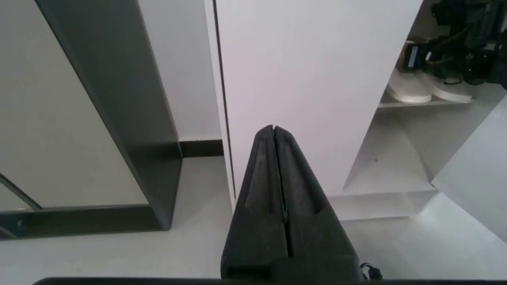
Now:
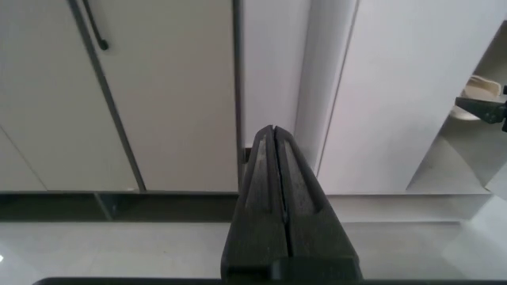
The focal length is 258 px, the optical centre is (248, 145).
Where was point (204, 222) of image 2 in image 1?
[122, 233]
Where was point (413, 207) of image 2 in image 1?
[359, 202]
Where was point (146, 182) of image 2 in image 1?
[38, 200]
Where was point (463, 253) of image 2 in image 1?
[408, 253]
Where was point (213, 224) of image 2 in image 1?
[133, 234]
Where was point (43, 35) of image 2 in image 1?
out of view
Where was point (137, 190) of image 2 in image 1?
[29, 209]
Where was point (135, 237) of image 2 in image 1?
[46, 254]
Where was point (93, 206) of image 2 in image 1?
out of view
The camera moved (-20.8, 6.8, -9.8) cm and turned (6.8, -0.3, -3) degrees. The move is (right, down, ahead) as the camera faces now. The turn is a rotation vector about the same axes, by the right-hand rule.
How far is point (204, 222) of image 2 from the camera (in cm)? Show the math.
Same point in image 1: (122, 233)
Lens distortion: small
Without the rotation = (122, 233) rotated by (-6.8, 0.3, 3) degrees = (112, 261)
Disparity in x = 112 - 204 = -92 px
Pixels from centre = 112 - 248 = -136 px
Depth = (focal length * move right - pixels from centre * move ahead) / disparity = (258 * (-20.8) - (-136) * (-9.8)) / (-92) = (-5366.4 - 1332.8) / (-92) = -6699.2 / (-92) = 72.8 cm
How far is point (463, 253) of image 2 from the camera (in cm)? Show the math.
Same point in image 1: (408, 253)
Lens distortion: too large to triangulate
Depth by eye ≈ 69.6 cm
